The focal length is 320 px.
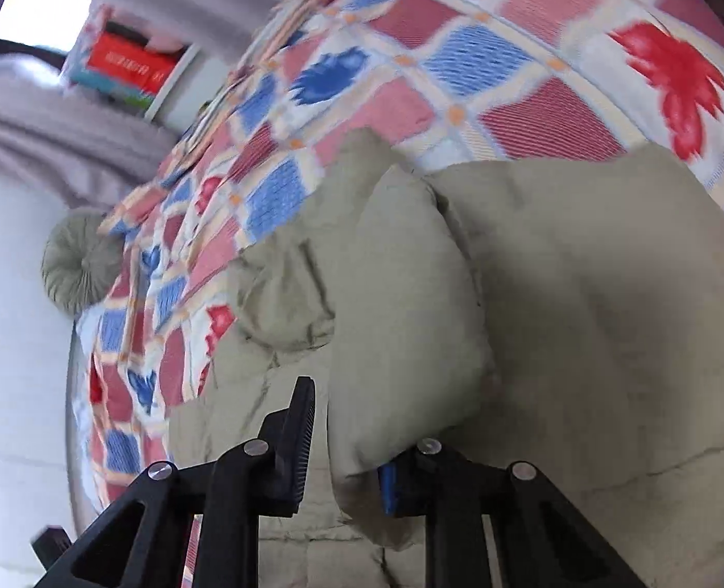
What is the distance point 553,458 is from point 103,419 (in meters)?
0.807

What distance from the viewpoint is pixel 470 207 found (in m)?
0.184

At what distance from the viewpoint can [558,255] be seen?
14.7 centimetres

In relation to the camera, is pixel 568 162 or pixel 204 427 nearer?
pixel 568 162

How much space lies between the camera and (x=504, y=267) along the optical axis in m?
0.161

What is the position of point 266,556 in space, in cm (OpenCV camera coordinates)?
(-8.4, 24.4, 21.2)

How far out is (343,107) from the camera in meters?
0.330

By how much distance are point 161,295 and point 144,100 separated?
2.990ft

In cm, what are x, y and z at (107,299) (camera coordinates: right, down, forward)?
(-60.9, 0.5, 58.9)

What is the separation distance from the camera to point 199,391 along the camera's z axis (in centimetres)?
39.7

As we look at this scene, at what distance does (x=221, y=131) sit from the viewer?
51.4 cm

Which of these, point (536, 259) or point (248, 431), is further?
point (248, 431)

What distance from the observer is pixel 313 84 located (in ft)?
1.165

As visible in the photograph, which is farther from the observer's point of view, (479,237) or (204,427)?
(204,427)

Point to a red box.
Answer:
(133, 65)

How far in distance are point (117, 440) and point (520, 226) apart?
781 millimetres

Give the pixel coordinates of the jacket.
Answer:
(398, 329)

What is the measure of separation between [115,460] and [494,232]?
77.3 centimetres

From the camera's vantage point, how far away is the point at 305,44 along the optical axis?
418 mm
